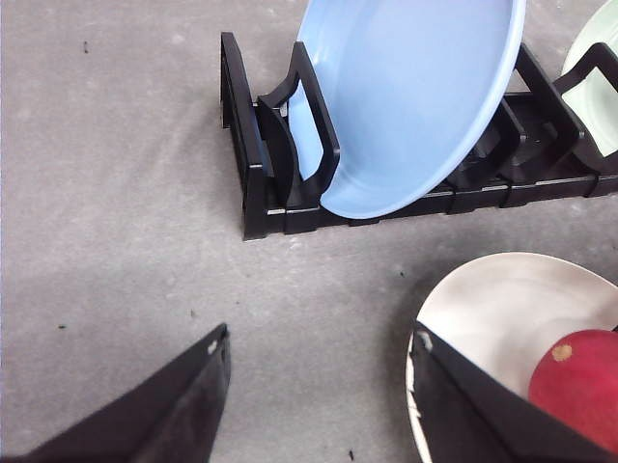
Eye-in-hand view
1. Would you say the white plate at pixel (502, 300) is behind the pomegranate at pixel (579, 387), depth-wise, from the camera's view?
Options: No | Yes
Yes
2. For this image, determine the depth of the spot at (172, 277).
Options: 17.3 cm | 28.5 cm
28.5 cm
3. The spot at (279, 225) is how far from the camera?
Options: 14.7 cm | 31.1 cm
31.1 cm
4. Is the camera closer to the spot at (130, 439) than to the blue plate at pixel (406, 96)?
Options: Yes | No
Yes
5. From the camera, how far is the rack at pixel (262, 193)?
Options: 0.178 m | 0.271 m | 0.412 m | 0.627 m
0.271 m
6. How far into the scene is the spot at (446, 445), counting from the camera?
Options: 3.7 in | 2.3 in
3.7 in
